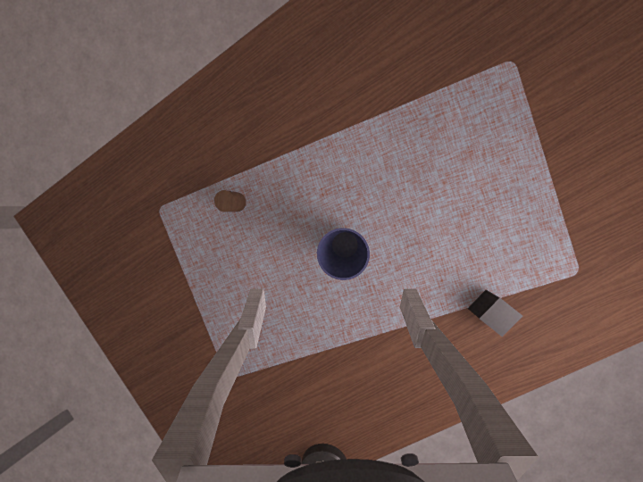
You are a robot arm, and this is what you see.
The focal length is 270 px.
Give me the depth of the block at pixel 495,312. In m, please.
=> About 0.412m
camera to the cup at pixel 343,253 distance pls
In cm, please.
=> About 46.8cm
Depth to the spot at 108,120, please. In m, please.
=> About 1.280m
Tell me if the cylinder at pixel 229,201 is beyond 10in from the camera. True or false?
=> True
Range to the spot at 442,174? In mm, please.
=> About 440mm
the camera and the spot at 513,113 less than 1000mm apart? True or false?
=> True
